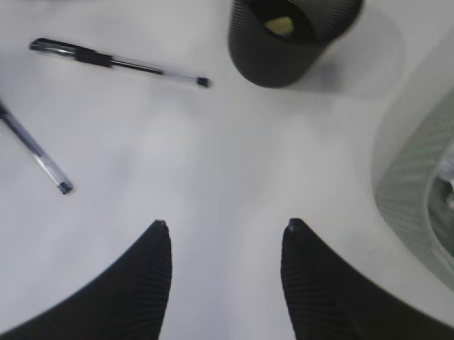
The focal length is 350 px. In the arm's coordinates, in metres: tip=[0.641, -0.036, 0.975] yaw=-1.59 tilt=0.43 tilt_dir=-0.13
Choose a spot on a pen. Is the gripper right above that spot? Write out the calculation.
Pen: at (43, 45)
Going straight down, the gripper lands at: (210, 185)
Error right in the image ≈ -0.139 m
Error up in the image ≈ 0.120 m
Image right, in the arm's axes = (cos(yaw), sin(yaw)) = (cos(-1.59), sin(-1.59)) = (-0.019, -1.000)
Image up, in the arm's axes = (-sin(yaw), cos(yaw)) = (1.000, -0.019)
Move = error right * image right + error up * image up = -0.139 * (-0.019, -1.000) + 0.120 * (1.000, -0.019) = (0.123, 0.137) m
Target = tip + move = (0.641, -0.036) + (0.123, 0.137) = (0.764, 0.101) m
Distance to move = sqrt(0.123^2 + 0.137^2) = 0.184 m
Lined up (within 0.02 m)? 0.184 >= 0.02, so no
